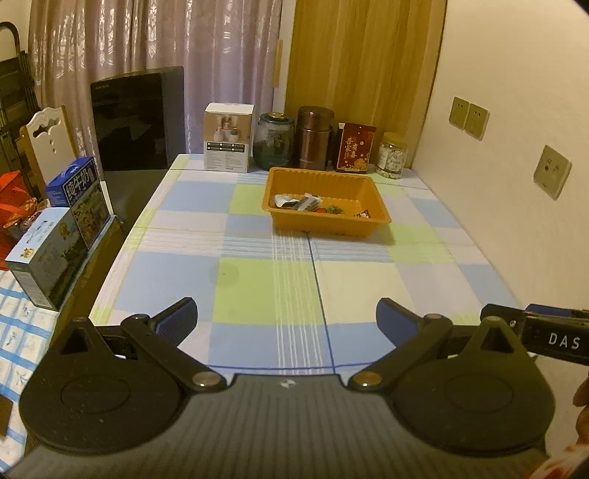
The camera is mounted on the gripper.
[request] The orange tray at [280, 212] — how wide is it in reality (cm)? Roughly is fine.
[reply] 28 centimeters.
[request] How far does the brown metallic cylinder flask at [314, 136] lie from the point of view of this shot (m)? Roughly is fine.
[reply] 0.78 meters.
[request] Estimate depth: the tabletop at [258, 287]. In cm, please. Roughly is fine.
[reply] 46 centimeters.
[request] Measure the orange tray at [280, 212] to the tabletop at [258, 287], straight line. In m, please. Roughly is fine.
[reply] 0.16 meters.
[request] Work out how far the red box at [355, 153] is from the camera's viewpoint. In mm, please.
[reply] 824 millimeters.
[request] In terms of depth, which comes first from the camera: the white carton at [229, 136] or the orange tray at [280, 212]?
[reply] The orange tray.
